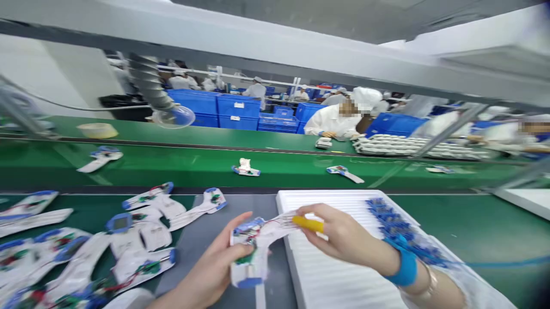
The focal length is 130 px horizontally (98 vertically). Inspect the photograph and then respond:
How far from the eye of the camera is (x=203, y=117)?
199.2 centimetres

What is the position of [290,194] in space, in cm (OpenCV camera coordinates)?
(6.6, 15.6, 41.2)

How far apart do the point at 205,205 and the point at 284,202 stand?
0.23 meters

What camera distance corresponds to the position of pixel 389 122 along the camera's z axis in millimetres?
2389

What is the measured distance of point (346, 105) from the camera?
3.601 feet

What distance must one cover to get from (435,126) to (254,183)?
2.04 m

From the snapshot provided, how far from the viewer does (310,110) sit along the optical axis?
6.458 ft

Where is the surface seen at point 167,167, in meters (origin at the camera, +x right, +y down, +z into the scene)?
(-0.720, 0.106, 0.935)

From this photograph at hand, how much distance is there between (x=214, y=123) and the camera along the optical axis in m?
2.06

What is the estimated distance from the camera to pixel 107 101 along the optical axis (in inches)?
71.66

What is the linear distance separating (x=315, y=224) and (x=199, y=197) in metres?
0.35

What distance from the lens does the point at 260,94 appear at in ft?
10.80

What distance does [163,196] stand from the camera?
389mm

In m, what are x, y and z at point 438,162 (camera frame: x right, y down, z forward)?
(1.216, 0.058, 0.957)

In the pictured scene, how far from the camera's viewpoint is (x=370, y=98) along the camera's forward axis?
0.87 m
